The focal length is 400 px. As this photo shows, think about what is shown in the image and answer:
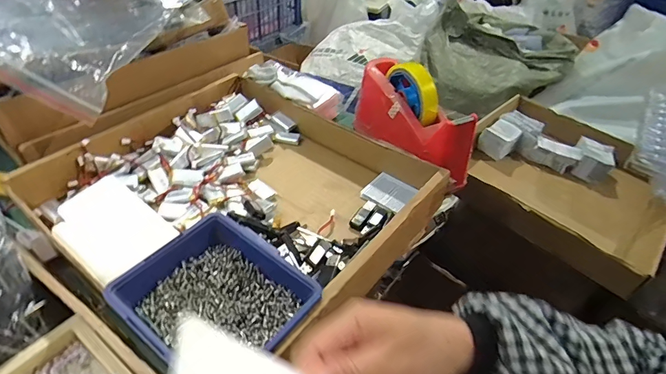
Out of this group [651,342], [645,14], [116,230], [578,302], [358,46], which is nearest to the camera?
[651,342]

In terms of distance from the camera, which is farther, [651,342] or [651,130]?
[651,130]

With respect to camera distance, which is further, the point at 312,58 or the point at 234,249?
the point at 312,58

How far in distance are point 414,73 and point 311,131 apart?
0.17 metres

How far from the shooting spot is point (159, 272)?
0.36 metres

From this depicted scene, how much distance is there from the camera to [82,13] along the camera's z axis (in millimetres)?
481

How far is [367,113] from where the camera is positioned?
577 mm

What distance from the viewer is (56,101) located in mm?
446

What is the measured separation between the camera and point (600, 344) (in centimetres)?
30.4

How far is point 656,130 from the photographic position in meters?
0.73

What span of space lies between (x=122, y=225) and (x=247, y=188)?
0.14 metres

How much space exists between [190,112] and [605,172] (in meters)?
0.77

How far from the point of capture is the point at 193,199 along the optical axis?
47.0 centimetres

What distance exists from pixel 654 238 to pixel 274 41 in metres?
1.51

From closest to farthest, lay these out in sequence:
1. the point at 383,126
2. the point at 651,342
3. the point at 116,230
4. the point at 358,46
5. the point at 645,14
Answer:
the point at 651,342, the point at 116,230, the point at 383,126, the point at 645,14, the point at 358,46

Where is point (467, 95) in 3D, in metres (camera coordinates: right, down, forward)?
(0.432, -0.292, 1.286)

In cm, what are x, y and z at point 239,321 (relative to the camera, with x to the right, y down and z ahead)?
(-8.2, 11.8, 35.0)

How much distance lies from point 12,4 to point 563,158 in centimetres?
91.5

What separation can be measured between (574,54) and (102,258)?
141.4cm

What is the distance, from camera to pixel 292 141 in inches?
23.22

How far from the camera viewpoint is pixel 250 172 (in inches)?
21.11

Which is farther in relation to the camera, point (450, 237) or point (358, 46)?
point (358, 46)

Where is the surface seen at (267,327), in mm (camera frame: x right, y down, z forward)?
(-56, 119, 340)
